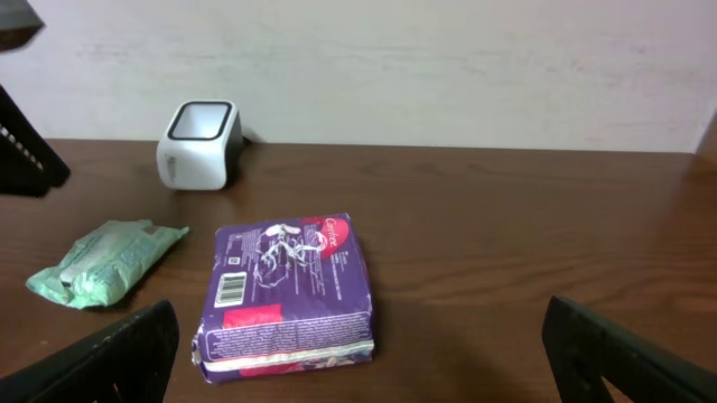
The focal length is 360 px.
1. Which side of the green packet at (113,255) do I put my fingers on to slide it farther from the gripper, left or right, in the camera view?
Right.
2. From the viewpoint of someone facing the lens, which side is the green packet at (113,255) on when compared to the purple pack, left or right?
Right.
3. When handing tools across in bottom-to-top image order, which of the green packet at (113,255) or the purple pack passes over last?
The green packet.
